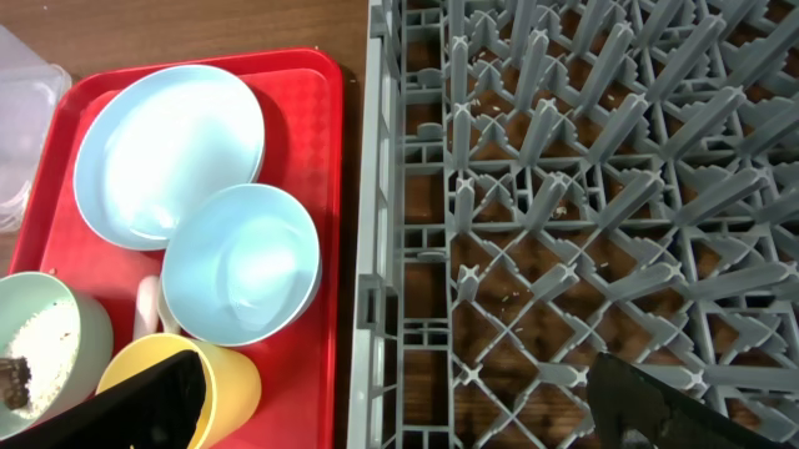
How far apart are the jaw tips and the blue bowl at [242, 268], in cm? Just the number.
=> 26.7
how much left or right till im lined up with the pale green bowl at [31, 291]
In cm, please. Just the number. Count right as positive.
=> -29.4
What's the approach-axis offset to the pale green bowl at [31, 291] from the fingertips, in cm? Just the number.
=> 19.7
